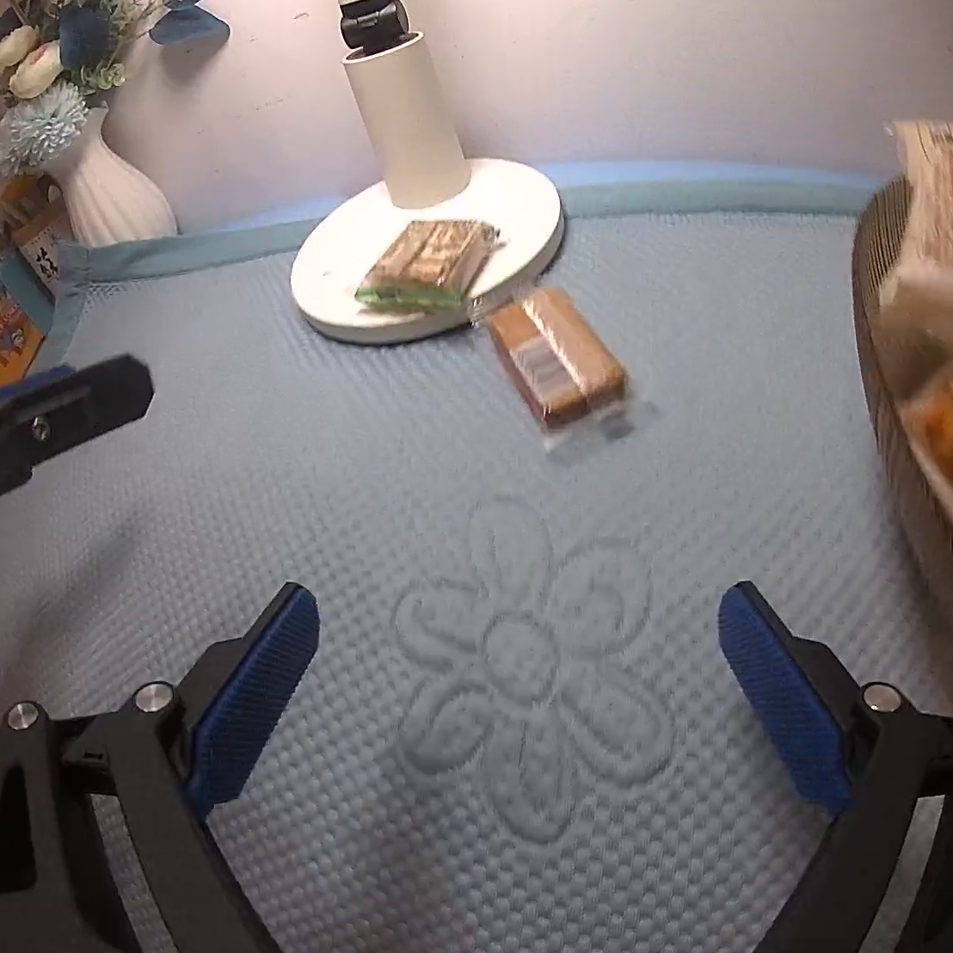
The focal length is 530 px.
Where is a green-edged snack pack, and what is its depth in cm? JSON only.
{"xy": [427, 265], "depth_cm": 22.4}
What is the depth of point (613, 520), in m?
0.179
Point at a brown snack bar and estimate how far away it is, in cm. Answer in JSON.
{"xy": [561, 359], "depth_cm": 20.5}
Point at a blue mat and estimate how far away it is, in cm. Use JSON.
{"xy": [380, 480], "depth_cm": 20.7}
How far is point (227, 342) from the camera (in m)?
0.282
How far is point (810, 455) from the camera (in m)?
0.176
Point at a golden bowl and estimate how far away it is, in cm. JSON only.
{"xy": [888, 428], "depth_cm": 10.7}
